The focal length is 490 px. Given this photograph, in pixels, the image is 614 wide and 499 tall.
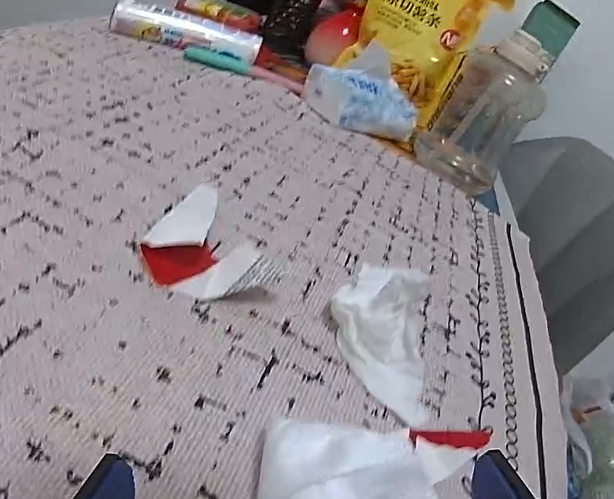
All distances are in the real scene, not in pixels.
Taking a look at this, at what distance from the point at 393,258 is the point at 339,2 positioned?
0.66m

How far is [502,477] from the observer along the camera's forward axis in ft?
0.30

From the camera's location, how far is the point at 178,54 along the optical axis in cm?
57.5

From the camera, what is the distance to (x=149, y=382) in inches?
7.69

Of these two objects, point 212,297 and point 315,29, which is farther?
point 315,29

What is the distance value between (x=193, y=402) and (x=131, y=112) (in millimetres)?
288

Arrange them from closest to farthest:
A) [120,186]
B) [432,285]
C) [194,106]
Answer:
[120,186] < [432,285] < [194,106]

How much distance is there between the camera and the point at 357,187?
1.499ft

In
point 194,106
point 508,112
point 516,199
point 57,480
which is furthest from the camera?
point 516,199

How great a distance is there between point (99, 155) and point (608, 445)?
1117 mm

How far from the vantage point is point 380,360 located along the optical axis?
0.26m

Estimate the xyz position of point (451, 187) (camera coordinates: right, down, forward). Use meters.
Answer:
(0.184, -0.083, 0.604)

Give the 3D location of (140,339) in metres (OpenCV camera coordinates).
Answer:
(-0.077, 0.040, 0.211)

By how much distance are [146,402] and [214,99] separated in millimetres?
376

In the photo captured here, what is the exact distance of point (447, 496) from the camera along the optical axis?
21.3cm

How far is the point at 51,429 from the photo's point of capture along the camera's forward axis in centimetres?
15.7

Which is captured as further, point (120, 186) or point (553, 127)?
point (553, 127)

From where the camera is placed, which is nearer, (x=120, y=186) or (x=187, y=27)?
(x=120, y=186)

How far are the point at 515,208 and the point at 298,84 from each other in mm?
553

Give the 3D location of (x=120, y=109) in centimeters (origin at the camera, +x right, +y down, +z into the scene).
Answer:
(-15.8, -12.5, 38.6)

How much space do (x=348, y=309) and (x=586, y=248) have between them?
2.412 feet

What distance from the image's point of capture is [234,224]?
317 mm

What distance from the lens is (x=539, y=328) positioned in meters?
0.42
